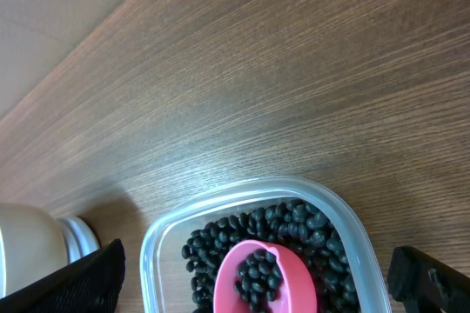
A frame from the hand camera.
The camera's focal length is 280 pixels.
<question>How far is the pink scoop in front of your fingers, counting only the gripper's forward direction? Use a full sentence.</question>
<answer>To be level with the pink scoop, the gripper must still advance 0.037 m.</answer>
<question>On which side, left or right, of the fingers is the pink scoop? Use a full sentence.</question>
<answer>Relative to my fingers, the pink scoop is on my right.</answer>
